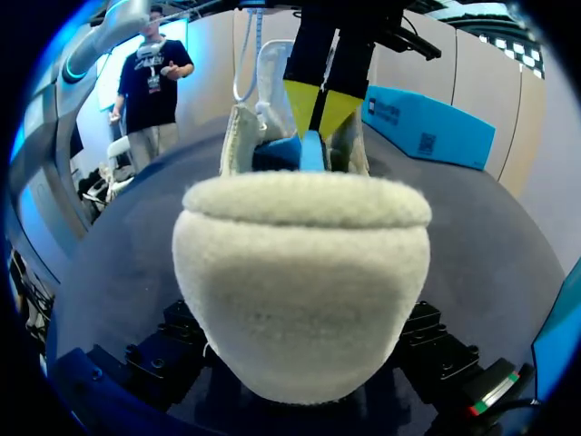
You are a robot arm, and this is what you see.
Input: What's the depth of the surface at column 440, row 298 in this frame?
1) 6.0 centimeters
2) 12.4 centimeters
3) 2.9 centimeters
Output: 2
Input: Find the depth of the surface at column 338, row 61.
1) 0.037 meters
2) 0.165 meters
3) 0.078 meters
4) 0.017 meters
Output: 3
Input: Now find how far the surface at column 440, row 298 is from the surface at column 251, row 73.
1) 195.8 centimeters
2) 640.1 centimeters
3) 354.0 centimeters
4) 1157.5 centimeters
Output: 1
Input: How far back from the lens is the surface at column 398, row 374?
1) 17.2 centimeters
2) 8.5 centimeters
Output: 2
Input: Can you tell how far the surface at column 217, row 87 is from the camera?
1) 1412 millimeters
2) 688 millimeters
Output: 1
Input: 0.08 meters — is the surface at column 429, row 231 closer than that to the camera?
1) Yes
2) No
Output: 2
